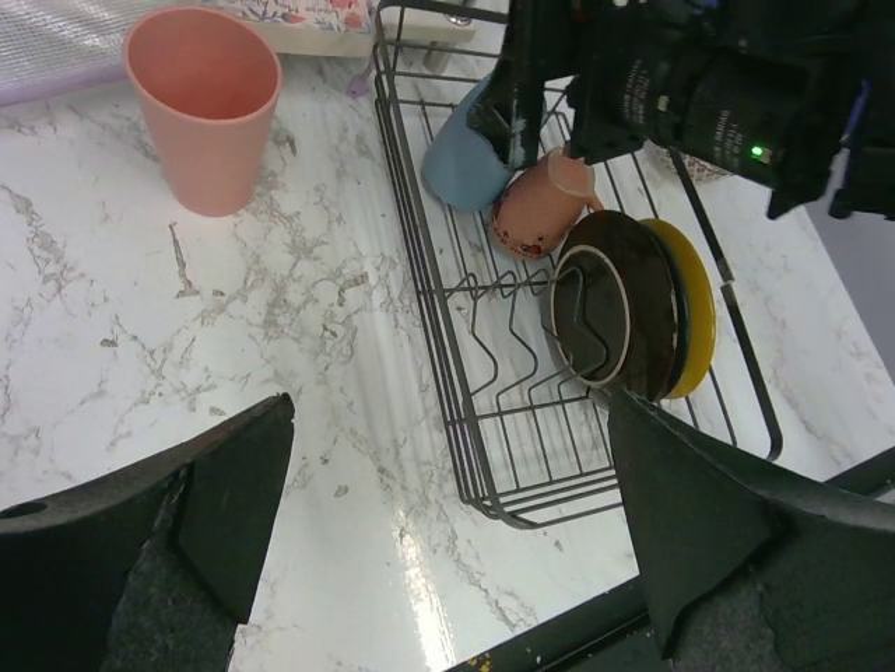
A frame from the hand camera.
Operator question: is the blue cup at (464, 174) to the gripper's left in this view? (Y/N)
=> N
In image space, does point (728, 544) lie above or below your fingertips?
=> below
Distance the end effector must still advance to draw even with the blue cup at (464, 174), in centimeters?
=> 31.5 centimetres
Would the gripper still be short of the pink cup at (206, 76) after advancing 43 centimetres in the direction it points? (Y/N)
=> N
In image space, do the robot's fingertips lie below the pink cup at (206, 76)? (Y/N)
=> Y
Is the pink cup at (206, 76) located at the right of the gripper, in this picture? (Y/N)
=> N
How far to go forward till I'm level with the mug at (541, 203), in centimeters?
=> 28.3 centimetres
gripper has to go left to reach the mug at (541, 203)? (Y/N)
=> N
